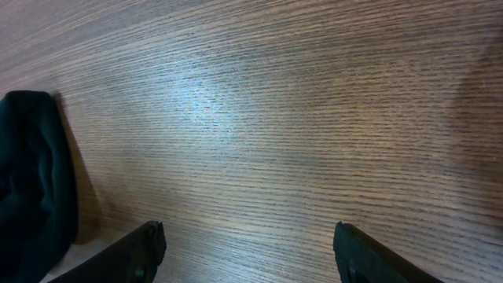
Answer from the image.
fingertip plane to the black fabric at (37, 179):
15.0 centimetres
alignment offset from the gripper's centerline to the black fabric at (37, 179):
left 22.3 centimetres and down 7.6 centimetres
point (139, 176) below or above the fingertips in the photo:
above
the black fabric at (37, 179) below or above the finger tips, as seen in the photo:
above
